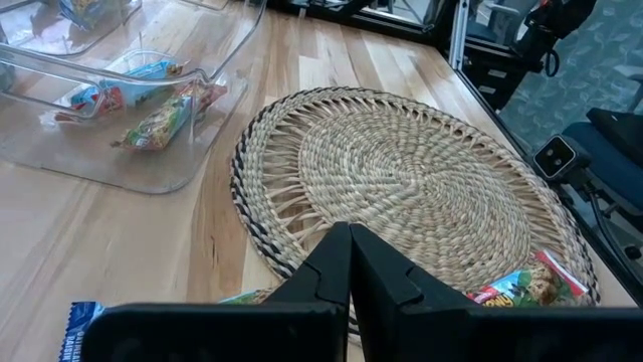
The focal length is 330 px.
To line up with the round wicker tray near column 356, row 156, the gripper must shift right.
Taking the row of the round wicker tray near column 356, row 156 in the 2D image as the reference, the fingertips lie below it.
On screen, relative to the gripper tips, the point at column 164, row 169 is higher.
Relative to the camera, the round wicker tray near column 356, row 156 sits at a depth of 352 mm.
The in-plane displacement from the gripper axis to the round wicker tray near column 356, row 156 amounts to 24 mm to the right and 37 mm down.
